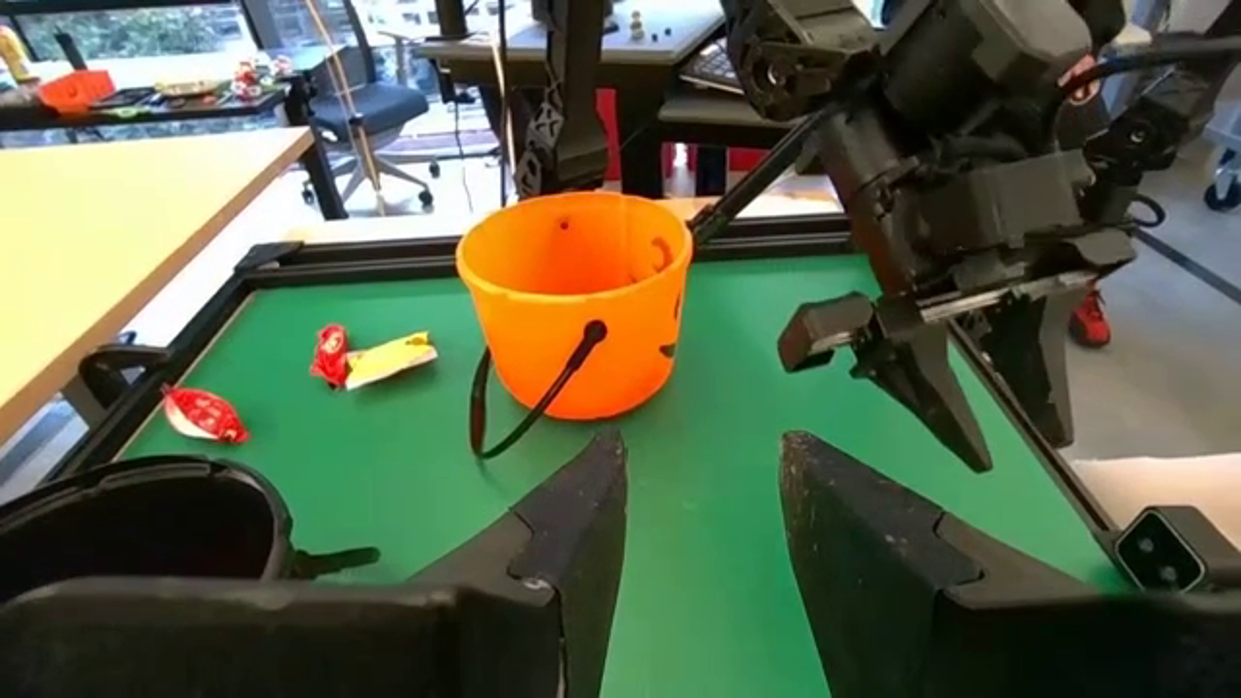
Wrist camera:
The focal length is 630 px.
> The orange bucket located at (574,258) width?
That'd be about 5.8 inches.
> What depth does the camera see the orange bucket located at (574,258) at?
22.5 inches, roughly.
> Need depth of the red candy located at (200,413) from the camera.
It's 20.2 inches away.
